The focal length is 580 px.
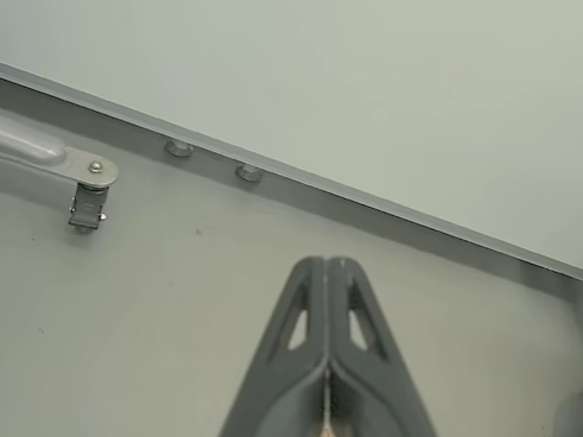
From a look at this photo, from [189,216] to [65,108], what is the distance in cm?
23.8

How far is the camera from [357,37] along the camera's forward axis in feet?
2.115

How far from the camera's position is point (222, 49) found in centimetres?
66.3

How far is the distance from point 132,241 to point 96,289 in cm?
8.3

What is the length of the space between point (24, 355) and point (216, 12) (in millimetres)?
400

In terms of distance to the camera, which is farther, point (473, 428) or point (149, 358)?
point (473, 428)

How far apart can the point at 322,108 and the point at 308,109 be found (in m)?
0.017

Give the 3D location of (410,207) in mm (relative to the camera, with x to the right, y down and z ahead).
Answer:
(164, -16, 792)

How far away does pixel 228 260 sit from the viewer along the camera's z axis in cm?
71.3

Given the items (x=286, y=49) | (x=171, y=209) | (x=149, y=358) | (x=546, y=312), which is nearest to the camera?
(x=149, y=358)

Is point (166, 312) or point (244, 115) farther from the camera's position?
point (244, 115)

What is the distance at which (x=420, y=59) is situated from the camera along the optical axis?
2.152 ft

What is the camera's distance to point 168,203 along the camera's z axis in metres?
0.745

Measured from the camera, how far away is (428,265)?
841 millimetres

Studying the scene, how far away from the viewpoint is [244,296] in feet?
2.232

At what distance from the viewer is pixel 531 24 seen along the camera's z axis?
62.1 cm

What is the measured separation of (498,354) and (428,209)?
0.216 m

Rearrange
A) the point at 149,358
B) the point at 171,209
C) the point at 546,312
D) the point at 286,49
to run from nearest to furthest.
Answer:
1. the point at 149,358
2. the point at 286,49
3. the point at 171,209
4. the point at 546,312

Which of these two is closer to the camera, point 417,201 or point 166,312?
point 166,312

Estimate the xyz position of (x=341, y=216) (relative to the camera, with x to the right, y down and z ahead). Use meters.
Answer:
(0.075, -0.003, 0.851)

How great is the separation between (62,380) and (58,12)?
0.393 meters

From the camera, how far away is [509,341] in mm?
785

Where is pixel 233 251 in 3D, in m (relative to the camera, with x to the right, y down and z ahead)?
(-0.071, 0.041, 0.728)
